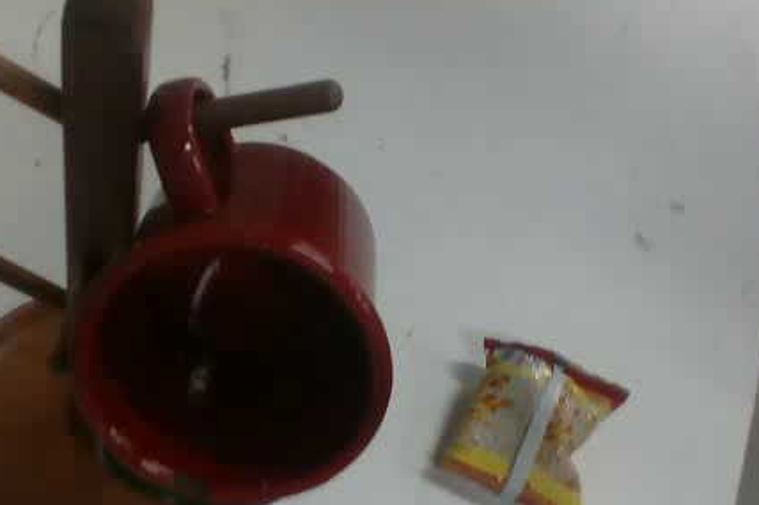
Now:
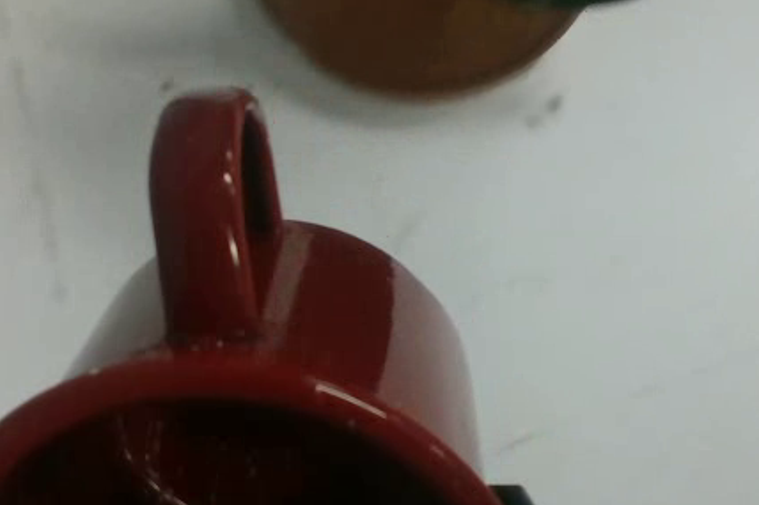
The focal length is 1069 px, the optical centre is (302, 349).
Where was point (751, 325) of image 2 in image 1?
out of view
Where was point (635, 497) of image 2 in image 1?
out of view
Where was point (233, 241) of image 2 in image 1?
moved
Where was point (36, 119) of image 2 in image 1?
out of view
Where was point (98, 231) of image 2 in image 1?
out of view
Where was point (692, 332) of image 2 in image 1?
out of view
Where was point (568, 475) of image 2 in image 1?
out of view
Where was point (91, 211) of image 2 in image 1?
out of view
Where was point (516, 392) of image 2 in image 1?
out of view
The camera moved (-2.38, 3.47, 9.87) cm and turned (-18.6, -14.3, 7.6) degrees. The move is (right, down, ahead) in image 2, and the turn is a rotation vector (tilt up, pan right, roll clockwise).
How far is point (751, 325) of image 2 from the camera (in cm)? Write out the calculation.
Match in image 1: out of view, so can't triangulate
Depth ≈ 43.2 cm
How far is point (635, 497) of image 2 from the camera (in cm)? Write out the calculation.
Match in image 1: out of view, so can't triangulate
Depth ≈ 42.8 cm
